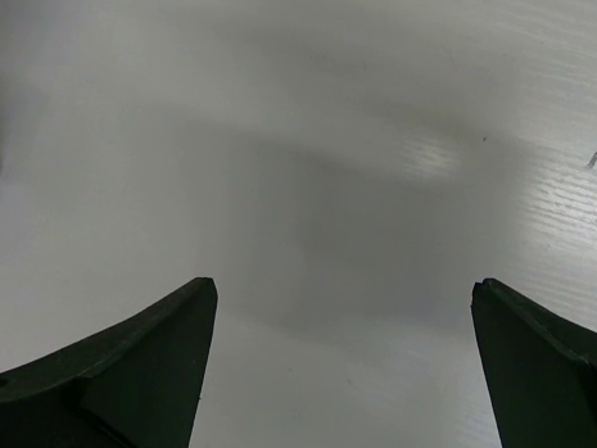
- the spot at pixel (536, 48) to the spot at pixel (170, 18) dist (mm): 170
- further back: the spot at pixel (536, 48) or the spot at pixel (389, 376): spot at pixel (389, 376)
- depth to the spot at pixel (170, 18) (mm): 249
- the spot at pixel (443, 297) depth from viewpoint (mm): 227
